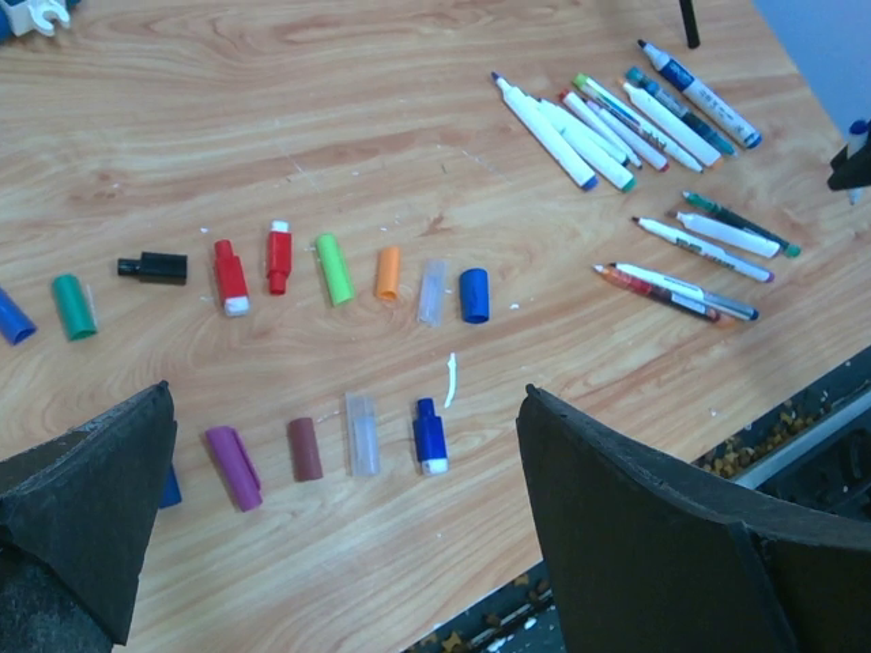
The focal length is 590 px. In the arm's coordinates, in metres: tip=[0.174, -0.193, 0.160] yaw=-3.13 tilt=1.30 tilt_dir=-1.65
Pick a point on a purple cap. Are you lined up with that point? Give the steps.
Purple cap: pixel (229, 449)
Spot straight below the gripper: (251, 480)
Offset right in the picture ≈ -0.012 m
Offset up in the picture ≈ 0.014 m
Picture right, in the arm's axes = (cos(yaw), sin(yaw)) = (cos(-3.13), sin(-3.13)) = (-1.000, -0.012)
Picture up, in the arm's axes = (-sin(yaw), cos(yaw)) = (0.012, -1.000)
Move = offset right × picture right + offset up × picture up = -0.012 × (-1.000, -0.012) + 0.014 × (0.012, -1.000) = (0.012, -0.014) m
New position = tip + move = (0.174, -0.193) + (0.012, -0.014) = (0.186, -0.207) m
Length of the move = √(0.012² + (-0.014)²) = 0.018 m
Lined up (within 0.02 m)? 0.018 < 0.02, so yes
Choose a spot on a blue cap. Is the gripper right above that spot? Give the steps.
Blue cap: pixel (472, 279)
Spot straight below the gripper: (251, 480)
Offset right in the picture ≈ 0.122 m
Offset up in the picture ≈ 0.125 m
Picture right, in the arm's axes = (cos(yaw), sin(yaw)) = (cos(-3.13), sin(-3.13)) = (-1.000, -0.012)
Picture up, in the arm's axes = (-sin(yaw), cos(yaw)) = (0.012, -1.000)
Move = offset right × picture right + offset up × picture up = 0.122 × (-1.000, -0.012) + 0.125 × (0.012, -1.000) = (-0.120, -0.126) m
New position = tip + move = (0.174, -0.193) + (-0.120, -0.126) = (0.054, -0.319) m
Length of the move = √((-0.120)² + (-0.126)²) = 0.174 m
Lined up (within 0.02 m)? 0.174 ≥ 0.02, so no
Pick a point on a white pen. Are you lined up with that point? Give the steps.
White pen: pixel (521, 105)
Spot straight below the gripper: (251, 480)
Offset right in the picture ≈ 0.174 m
Offset up in the picture ≈ 0.277 m
Picture right, in the arm's axes = (cos(yaw), sin(yaw)) = (cos(-3.13), sin(-3.13)) = (-1.000, -0.012)
Picture up, in the arm's axes = (-sin(yaw), cos(yaw)) = (0.012, -1.000)
Move = offset right × picture right + offset up × picture up = 0.174 × (-1.000, -0.012) + 0.277 × (0.012, -1.000) = (-0.171, -0.279) m
New position = tip + move = (0.174, -0.193) + (-0.171, -0.279) = (0.003, -0.472) m
Length of the move = √((-0.171)² + (-0.279)²) = 0.327 m
Lined up (within 0.02 m)? 0.327 ≥ 0.02, so no
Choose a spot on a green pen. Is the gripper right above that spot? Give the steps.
Green pen: pixel (697, 200)
Spot straight below the gripper: (251, 480)
Offset right in the picture ≈ 0.336 m
Offset up in the picture ≈ 0.236 m
Picture right, in the arm's axes = (cos(yaw), sin(yaw)) = (cos(-3.13), sin(-3.13)) = (-1.000, -0.012)
Picture up, in the arm's axes = (-sin(yaw), cos(yaw)) = (0.012, -1.000)
Move = offset right × picture right + offset up × picture up = 0.336 × (-1.000, -0.012) + 0.236 × (0.012, -1.000) = (-0.333, -0.240) m
New position = tip + move = (0.174, -0.193) + (-0.333, -0.240) = (-0.159, -0.433) m
Length of the move = √((-0.333)² + (-0.240)²) = 0.410 m
Lined up (within 0.02 m)? 0.410 ≥ 0.02, so no
